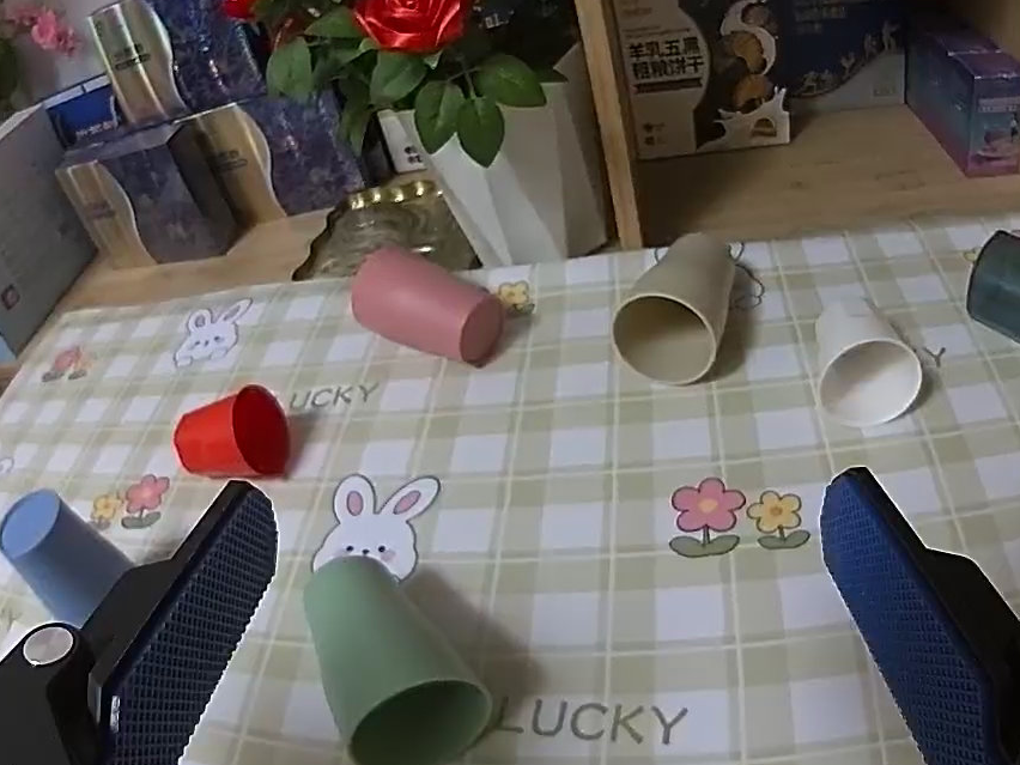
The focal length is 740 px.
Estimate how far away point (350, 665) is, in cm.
29.4
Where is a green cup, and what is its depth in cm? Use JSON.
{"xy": [389, 691], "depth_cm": 27.3}
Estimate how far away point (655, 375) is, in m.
0.495
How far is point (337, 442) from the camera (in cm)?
51.0
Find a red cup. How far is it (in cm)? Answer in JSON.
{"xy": [237, 437], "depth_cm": 46.6}
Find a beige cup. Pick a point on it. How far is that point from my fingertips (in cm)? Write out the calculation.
Where the fingertips would meet: pixel (547, 498), depth: about 12.9 cm
Beige cup: pixel (669, 328), depth: about 51.8 cm
Forward = object depth - fingertip depth = 51.8 - 12.9 = 38.9 cm
Right of the fingertips: about 9.0 cm
Down from the fingertips: about -1.2 cm
Total distance = sqrt(forward^2 + right^2 + down^2) = sqrt(38.9^2 + 9.0^2 + (-1.2)^2) = 39.9 cm
